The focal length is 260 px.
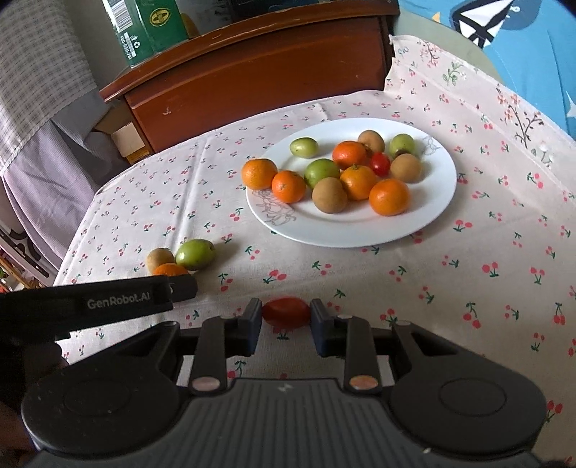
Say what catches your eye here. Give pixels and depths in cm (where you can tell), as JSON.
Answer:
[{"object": "red tomato", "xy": [286, 311], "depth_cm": 14.1}, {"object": "white plate", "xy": [425, 223], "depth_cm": 17.5}, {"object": "brown fruit", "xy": [160, 256], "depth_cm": 22.1}, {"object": "green carton", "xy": [151, 28]}, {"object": "green fruit", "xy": [195, 253], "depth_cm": 21.1}]

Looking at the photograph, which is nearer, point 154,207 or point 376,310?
point 376,310

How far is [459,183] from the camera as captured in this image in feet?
0.686

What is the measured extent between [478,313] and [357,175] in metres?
0.140

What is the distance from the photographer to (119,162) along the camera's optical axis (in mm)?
559

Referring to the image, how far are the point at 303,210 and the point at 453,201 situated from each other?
0.134 meters

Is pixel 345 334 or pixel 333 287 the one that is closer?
pixel 345 334

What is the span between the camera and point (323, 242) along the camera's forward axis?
19.1cm

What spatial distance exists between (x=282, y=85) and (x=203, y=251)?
0.306 m

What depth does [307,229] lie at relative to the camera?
0.206 meters

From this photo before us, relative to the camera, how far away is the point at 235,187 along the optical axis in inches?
11.57

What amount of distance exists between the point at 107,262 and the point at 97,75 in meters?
0.740

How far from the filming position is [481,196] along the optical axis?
0.622 feet

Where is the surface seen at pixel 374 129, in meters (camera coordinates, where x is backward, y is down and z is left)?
(-0.284, -0.133, -0.107)

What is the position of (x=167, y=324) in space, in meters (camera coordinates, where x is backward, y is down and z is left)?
(-0.087, 0.030, 0.042)

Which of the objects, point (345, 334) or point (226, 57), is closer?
point (345, 334)

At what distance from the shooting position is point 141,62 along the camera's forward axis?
0.303m

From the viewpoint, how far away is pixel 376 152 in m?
0.235
